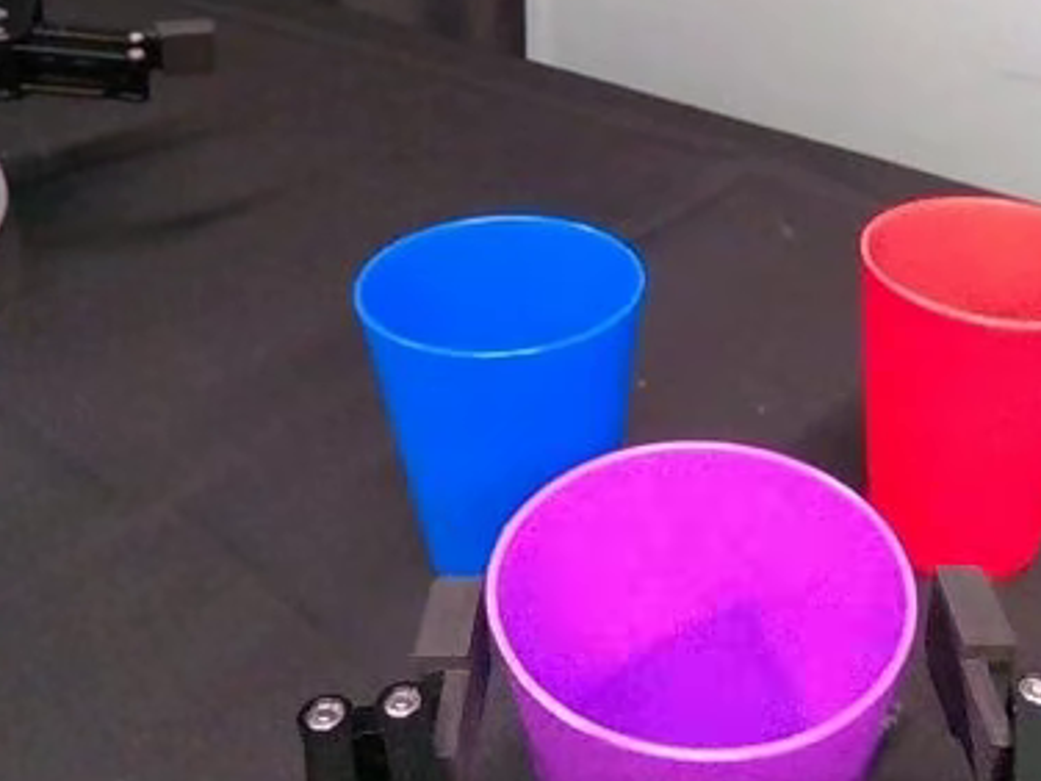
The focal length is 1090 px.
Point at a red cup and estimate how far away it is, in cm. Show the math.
Position in the image: (970, 267)
Endpoints: (1005, 200), (1005, 574)
Size in pixels = 574 - 200 = 374 px
Real size ≈ 9.4 cm
Depth = focal length × real size / size in pixels = 1090 × 9.4 / 374 = 27.4 cm
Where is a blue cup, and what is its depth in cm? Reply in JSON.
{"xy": [502, 317], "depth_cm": 27.8}
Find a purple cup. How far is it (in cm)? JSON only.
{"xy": [699, 602], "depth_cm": 19.9}
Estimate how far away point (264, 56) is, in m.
0.64
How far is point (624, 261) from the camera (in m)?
0.25
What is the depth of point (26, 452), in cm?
31.8
